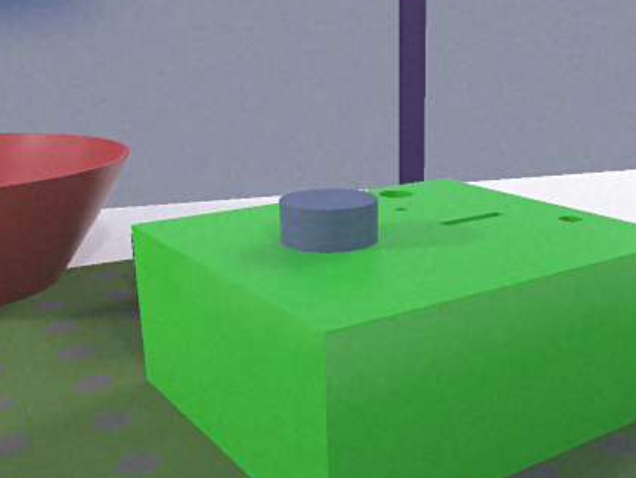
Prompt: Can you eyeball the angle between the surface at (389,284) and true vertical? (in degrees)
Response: Approx. 90 deg

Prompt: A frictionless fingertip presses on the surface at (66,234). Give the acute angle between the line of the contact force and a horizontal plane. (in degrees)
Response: Approx. 34 deg

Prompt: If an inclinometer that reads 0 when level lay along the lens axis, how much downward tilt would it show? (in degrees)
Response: Approx. 15 deg

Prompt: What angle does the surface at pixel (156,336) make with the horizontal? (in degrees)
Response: Approx. 90 deg

